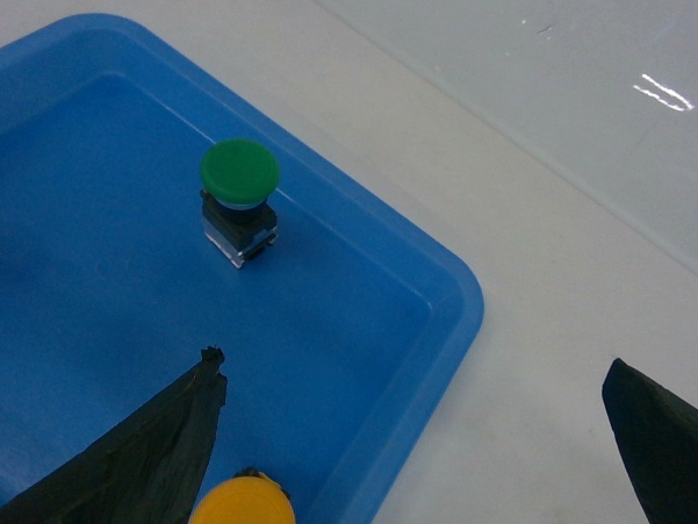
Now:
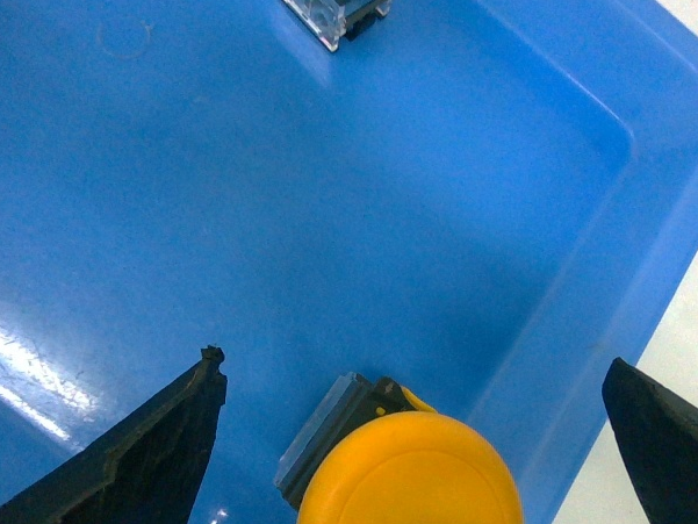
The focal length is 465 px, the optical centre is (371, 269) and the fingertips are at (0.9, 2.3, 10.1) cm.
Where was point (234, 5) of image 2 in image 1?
[180, 245]
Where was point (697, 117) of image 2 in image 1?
[457, 298]
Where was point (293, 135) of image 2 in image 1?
[212, 320]
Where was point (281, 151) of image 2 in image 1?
[205, 330]
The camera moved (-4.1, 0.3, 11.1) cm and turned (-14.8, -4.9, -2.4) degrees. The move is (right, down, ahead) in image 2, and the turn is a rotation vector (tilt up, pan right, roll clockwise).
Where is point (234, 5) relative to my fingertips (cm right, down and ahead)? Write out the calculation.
Same point in image 1: (180, 245)
Lens distortion: small
With the camera's turn undone = (180, 245) rotated by (14.8, 4.9, 2.4) degrees = (221, 115)
Disparity in y = 115 - 5 = 110 px
Pixels from centre = 115 - 269 = -154 px
Depth = (focal length * move down - pixels from centre * move ahead) / disparity = (465 * 0.3 - (-154) * 11.1) / 110 = (139.5 - (-1709.4)) / 110 = 1848.9 / 110 = 16.8 cm
Right of the camera ~ -5.0 cm
Down from the camera ~ -9.7 cm
Offset = (right, down, depth) - fingertips = (-5.0, -9.7, 16.8) - (0.9, 2.3, 10.1) = (-5.9, -12.0, 6.7) cm
Between the fingers? no
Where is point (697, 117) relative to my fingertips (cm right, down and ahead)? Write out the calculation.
Same point in image 1: (457, 298)
Lens distortion: small
With the camera's turn undone = (457, 298) rotated by (14.8, 4.9, 2.4) degrees = (502, 181)
Disparity in x = 502 - 697 = -195 px
Pixels from centre = 502 - 371 = 131 px
Depth = (focal length * move right - pixels from centre * move ahead) / disparity = (465 * (-4.1) - 131 * 11.1) / (-195) = (-1906.5 - 1454.1) / (-195) = -3360.6 / (-195) = 17.2 cm
Right of the camera ~ 12.2 cm
Down from the camera ~ -5.7 cm
Offset = (right, down, depth) - fingertips = (12.2, -5.7, 17.2) - (0.9, 2.3, 10.1) = (11.3, -8.0, 7.1) cm
Between the fingers? no
